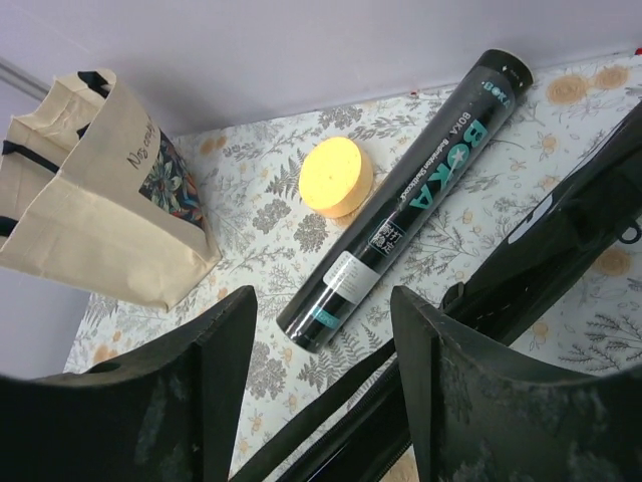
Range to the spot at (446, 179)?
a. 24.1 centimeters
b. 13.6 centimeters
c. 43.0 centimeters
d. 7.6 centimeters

c. 43.0 centimeters

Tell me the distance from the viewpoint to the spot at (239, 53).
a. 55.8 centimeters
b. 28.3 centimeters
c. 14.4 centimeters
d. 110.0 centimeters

a. 55.8 centimeters

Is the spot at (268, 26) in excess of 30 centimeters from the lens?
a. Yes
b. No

a. Yes

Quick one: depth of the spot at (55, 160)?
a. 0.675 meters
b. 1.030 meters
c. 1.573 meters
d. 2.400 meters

a. 0.675 meters

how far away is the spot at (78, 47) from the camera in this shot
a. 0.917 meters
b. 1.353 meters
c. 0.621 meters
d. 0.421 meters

c. 0.621 meters

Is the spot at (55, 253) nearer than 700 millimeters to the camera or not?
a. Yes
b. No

a. Yes

